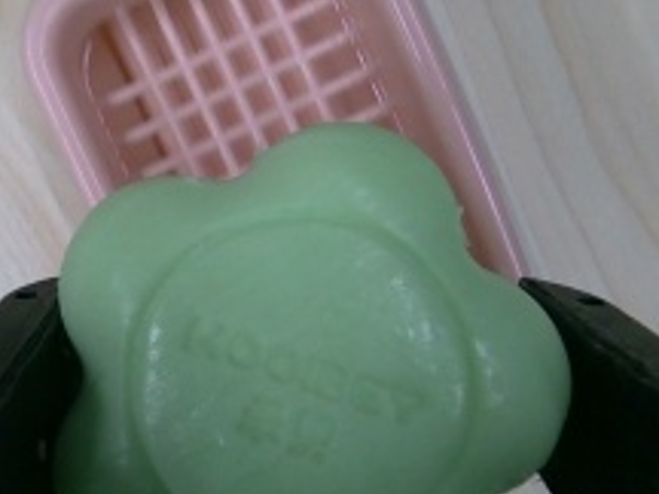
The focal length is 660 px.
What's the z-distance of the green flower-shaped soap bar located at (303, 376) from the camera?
The green flower-shaped soap bar located at (303, 376) sits 7.1 centimetres from the camera.
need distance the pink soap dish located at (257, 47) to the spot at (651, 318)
The segment joining the pink soap dish located at (257, 47) and the spot at (651, 318) has a length of 13.3 centimetres.
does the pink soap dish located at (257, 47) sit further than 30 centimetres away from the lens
no
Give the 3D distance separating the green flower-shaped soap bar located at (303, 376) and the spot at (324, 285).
The distance separating the green flower-shaped soap bar located at (303, 376) and the spot at (324, 285) is roughly 1.0 centimetres.
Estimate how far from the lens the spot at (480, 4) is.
The camera sees the spot at (480, 4) at a depth of 18.6 centimetres.
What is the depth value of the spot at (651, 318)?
From the viewpoint of this photo, the spot at (651, 318) is 20.1 centimetres away.
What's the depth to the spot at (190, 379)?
The spot at (190, 379) is at a depth of 7.1 centimetres.
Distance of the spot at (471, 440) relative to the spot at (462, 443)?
The real-world distance between the spot at (462, 443) and the spot at (471, 440) is approximately 0.1 centimetres.
